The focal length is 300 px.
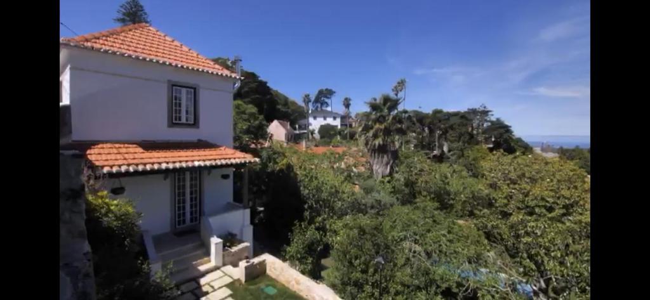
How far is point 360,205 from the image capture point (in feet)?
46.6

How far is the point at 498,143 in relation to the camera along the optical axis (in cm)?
4378

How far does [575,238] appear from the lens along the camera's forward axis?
271 inches

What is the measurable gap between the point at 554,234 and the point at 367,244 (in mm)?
4601

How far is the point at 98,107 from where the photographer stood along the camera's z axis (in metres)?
10.3

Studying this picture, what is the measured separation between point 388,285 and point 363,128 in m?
14.2

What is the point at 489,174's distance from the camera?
57.9 feet

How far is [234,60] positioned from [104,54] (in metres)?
6.52

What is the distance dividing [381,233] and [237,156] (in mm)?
6524

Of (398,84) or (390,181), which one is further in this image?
(398,84)

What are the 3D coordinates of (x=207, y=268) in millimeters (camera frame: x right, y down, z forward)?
(-3821, 3873, 9836)

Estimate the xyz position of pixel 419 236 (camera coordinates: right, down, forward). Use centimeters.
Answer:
(298, 271, 946)

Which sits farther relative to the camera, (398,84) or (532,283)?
(398,84)

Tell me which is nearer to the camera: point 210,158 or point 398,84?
point 210,158

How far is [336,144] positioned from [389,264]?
25.9 metres

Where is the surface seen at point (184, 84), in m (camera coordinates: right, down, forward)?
(-5.81, -2.70, 12.46)

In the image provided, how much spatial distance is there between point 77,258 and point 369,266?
7.41 m

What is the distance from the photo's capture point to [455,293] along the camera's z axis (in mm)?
8086

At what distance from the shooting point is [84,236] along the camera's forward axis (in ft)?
10.6

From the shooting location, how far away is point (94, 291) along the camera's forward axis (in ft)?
9.96

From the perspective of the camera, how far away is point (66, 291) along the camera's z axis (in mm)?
2584

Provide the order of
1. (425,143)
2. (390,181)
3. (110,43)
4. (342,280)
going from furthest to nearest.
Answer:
(425,143)
(390,181)
(110,43)
(342,280)

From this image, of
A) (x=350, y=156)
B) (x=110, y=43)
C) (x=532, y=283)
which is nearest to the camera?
(x=532, y=283)
